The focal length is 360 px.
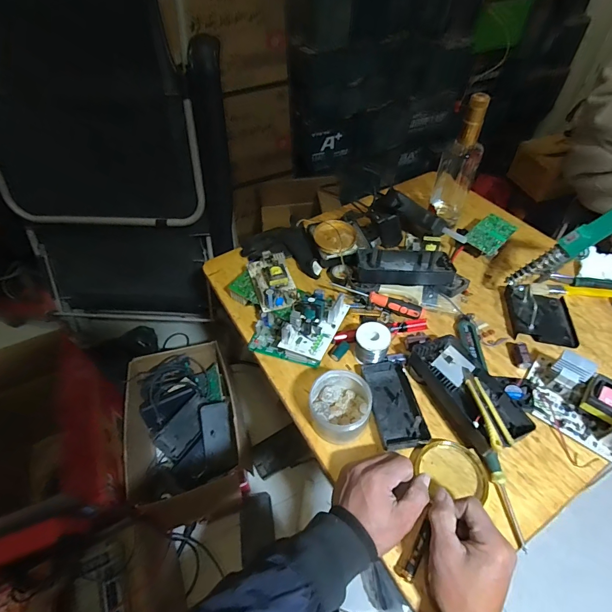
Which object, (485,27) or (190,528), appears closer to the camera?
(190,528)

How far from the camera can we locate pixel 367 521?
15.42 inches

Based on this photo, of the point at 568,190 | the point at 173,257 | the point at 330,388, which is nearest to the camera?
the point at 330,388

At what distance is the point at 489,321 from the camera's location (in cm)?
62.8

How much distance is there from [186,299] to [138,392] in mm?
341

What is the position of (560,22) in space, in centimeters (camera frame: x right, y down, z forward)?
(92.6, -103.2, 132.8)

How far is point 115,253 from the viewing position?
1059 millimetres

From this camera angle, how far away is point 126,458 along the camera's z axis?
84.0cm

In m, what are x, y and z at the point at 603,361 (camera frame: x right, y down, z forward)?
(0.461, 0.086, 0.566)

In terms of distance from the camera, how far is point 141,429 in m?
0.931

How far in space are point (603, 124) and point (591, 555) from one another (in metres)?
1.079

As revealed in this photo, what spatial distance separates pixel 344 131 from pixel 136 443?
1152mm

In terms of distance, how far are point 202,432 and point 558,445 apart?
0.750m

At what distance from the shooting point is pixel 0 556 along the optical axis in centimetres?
56.0

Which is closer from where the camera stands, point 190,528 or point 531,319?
point 531,319

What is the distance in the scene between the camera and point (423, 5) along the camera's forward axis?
1.098m

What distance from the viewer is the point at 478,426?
1.521 feet

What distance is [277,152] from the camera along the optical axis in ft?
4.270

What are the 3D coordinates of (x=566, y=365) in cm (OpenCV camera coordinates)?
(37.0, 8.5, 51.8)

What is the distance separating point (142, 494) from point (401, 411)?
646 millimetres

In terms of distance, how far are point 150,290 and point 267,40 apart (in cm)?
82.1

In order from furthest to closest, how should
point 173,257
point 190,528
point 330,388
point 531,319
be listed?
point 173,257 > point 190,528 > point 531,319 > point 330,388

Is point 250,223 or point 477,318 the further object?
point 250,223
